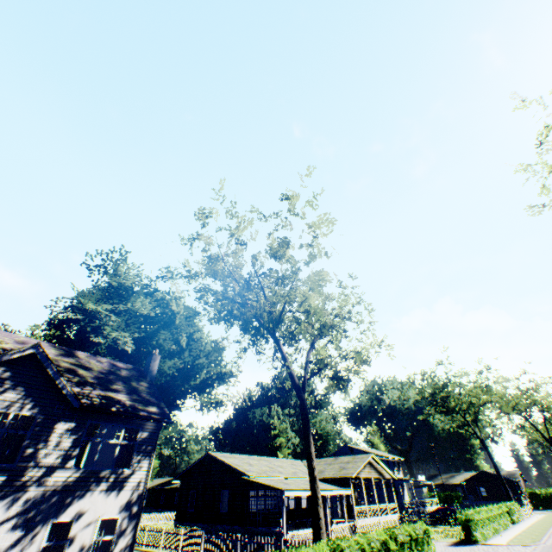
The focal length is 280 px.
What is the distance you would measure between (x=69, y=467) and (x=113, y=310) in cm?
3364

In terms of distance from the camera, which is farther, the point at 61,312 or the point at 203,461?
the point at 61,312

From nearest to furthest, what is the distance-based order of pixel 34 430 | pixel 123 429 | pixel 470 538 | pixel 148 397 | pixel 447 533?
pixel 34 430 < pixel 123 429 < pixel 148 397 < pixel 470 538 < pixel 447 533

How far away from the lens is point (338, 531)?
26.9m

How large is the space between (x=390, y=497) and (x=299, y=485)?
33.9m

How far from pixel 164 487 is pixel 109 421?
53.5 meters

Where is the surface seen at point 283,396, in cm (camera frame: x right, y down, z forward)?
(188, 3082, 7069)

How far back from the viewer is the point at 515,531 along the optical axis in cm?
2544

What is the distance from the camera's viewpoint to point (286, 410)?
65.1m

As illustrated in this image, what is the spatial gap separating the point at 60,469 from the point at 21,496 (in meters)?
1.40

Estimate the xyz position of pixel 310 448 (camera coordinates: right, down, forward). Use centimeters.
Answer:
(209, 1054, 1691)

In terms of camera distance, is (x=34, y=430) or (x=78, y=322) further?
(x=78, y=322)

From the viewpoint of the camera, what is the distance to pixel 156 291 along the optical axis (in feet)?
165

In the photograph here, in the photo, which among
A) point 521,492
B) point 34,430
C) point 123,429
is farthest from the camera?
point 521,492

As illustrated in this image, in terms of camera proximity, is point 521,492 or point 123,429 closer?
point 123,429

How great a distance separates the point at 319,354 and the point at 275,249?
8.25 meters

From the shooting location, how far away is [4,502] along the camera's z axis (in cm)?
1105

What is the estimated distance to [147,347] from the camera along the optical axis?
151 feet

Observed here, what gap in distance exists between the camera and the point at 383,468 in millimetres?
33875

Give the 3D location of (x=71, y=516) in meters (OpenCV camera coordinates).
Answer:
(-9.10, 10.67, 12.27)

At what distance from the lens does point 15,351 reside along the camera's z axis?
12734 millimetres

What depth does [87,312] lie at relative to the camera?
38125 millimetres

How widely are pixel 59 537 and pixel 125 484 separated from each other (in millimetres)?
2866
